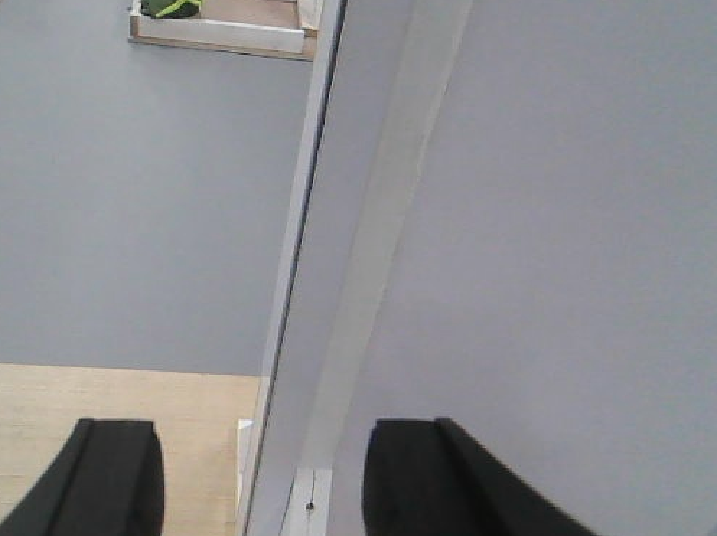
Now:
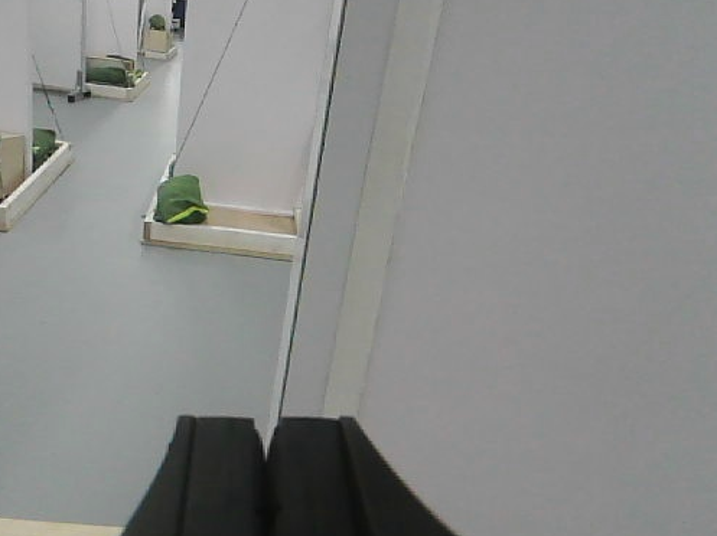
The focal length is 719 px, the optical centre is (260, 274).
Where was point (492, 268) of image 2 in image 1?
[512, 264]
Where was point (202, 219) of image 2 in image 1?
[195, 12]
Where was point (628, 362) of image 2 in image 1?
[648, 343]
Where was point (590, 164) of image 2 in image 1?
[643, 158]
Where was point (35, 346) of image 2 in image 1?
[25, 172]
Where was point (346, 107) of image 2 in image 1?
[349, 114]
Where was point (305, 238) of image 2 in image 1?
[297, 246]
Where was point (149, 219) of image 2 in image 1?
[135, 13]
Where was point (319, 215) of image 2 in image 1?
[314, 228]
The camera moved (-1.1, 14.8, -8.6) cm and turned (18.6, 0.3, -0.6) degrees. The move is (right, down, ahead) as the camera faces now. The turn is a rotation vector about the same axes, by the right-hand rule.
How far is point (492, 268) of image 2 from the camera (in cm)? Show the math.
Same point in image 1: (512, 264)
Lens distortion: small
With the camera's turn undone = (512, 264) rotated by (-18.6, -0.3, 0.6) degrees = (519, 508)
Shift in y = 508 − 268 = 240 px
Pixels from centre = 508 − 274 = 234 px
Depth = (focal length × move down − pixels from centre × move ahead) / shift = (719 × 14.8 − 234 × (-8.6)) / 240 = (10641.2 − (-2012.4)) / 240 = 12653.6 / 240 = 52.7 cm
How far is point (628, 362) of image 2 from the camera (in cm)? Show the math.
Same point in image 1: (648, 343)
Lens distortion: small
With the camera's turn undone = (648, 343) rotated by (-18.6, -0.3, 0.6) degrees = (676, 599)
Shift in y = 599 − 362 = 237 px
Pixels from centre = 599 − 274 = 325 px
Depth = (focal length × move down − pixels from centre × move ahead) / shift = (719 × 14.8 − 325 × (-8.6)) / 237 = (10641.2 − (-2795)) / 237 = 13436.2 / 237 = 56.7 cm
